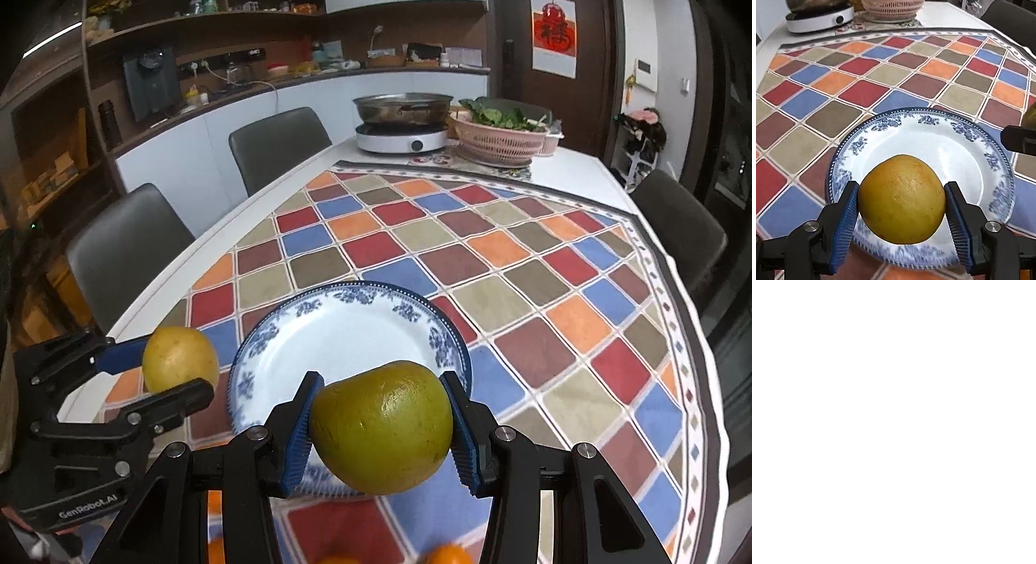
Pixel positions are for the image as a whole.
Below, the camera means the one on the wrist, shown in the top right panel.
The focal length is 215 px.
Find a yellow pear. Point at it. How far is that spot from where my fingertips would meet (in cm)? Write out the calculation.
Where the fingertips would meet: at (901, 187), depth ≈ 13.1 cm
Yellow pear: at (902, 198), depth ≈ 9.4 cm
Ahead = object depth - fingertip depth = 9.4 - 13.1 = -3.7 cm
Right of the fingertips ≈ 0.1 cm
Down from the fingertips ≈ -0.5 cm
Straight-line distance = √(ahead² + right² + down²) = √((-3.7)² + 0.1² + (-0.5)²) = 3.7 cm
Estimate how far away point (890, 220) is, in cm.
9.1
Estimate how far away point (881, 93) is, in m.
0.36
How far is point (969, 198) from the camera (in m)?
0.22
